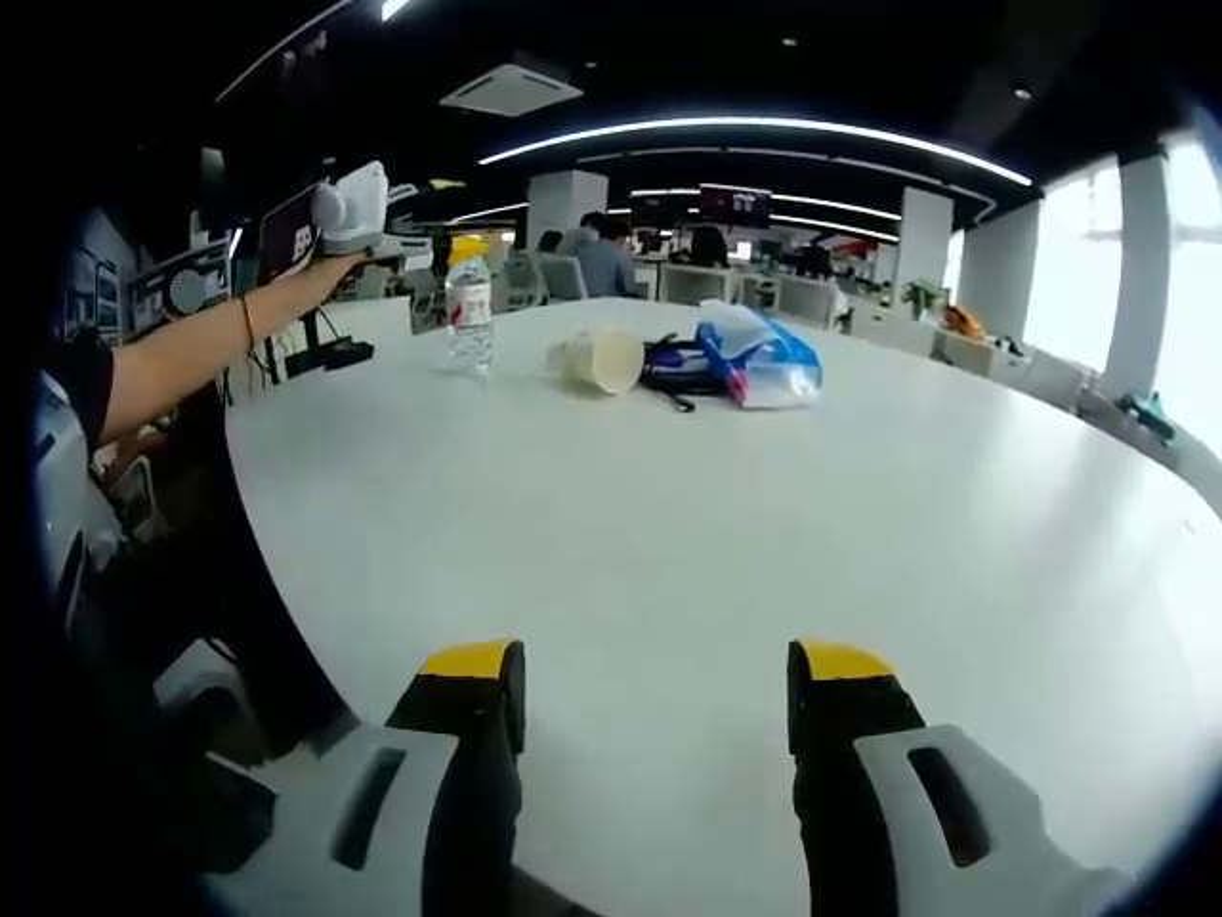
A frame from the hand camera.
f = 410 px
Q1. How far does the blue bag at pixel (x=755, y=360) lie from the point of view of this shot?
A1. around 38.8 centimeters

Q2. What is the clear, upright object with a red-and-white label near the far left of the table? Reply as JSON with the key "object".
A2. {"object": "bottle"}

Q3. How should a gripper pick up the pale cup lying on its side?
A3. Gently, to avoid crushing it.

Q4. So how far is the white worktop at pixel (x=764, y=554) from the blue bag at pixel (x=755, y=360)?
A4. around 23.7 centimeters

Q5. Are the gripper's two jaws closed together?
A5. No, the jaws are open with a gap between them.

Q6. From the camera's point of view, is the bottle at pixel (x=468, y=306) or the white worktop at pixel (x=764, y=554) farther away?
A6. the bottle

